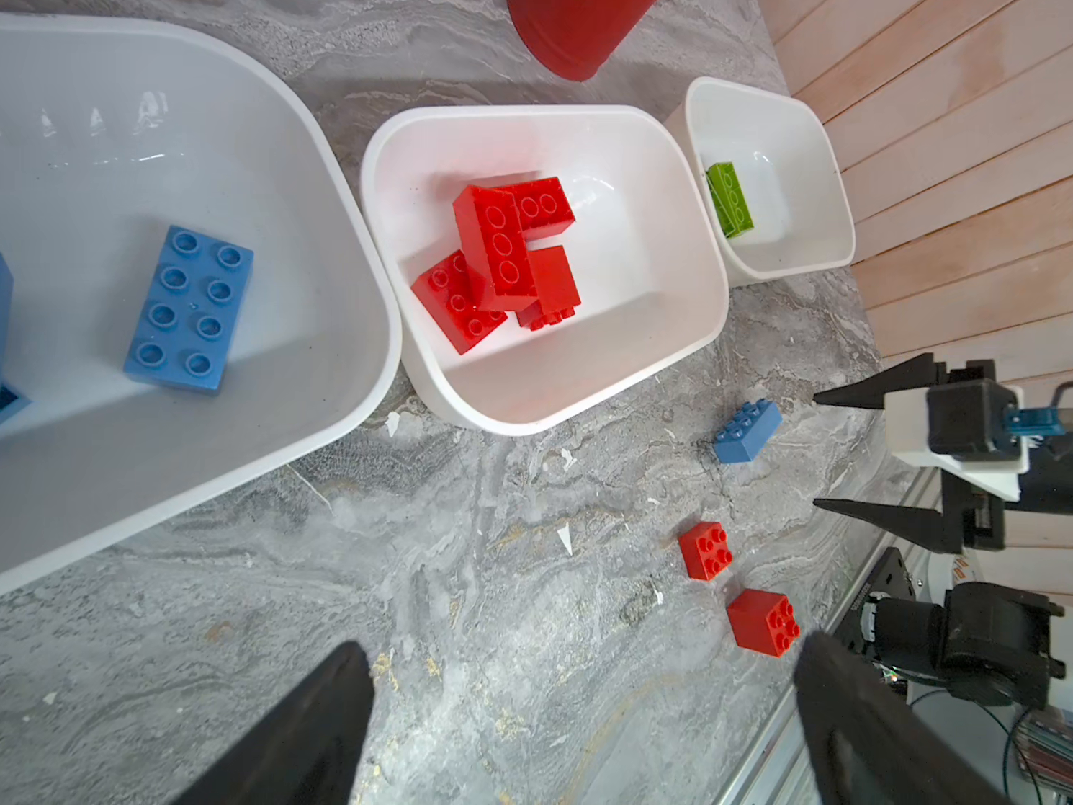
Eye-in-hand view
1. If the camera turned away from the blue brick at (186, 326) by mistake, from which edge of the view would the blue brick at (186, 326) leave, left or right?
(A) right (B) left
(B) left
2. Hit the blue brick at (186, 326) from its left side, as seen in the image: would it move toward the picture's middle?
(A) yes (B) no
(A) yes
3. If a horizontal line swept down the image from its top edge, which would it touch first, the blue brick at (186, 326) or the small square red plastic brick at (762, 611)?
(A) the small square red plastic brick (B) the blue brick
(B) the blue brick
4. If the robot collected items in top-down order as shown in the photo, which of the small square red plastic brick at (762, 611) or the red lego at (441, 287) would be collected later?
(A) the small square red plastic brick (B) the red lego
(A) the small square red plastic brick
5. To find the small square red plastic brick at (762, 611) in the image after spotting the red lego at (441, 287), should I look right or left?
(A) left (B) right
(B) right
6. In an unaltered print of this photo, which half, left or right, should you tell a friend to check for the small square red plastic brick at (762, 611)?
(A) left (B) right
(B) right
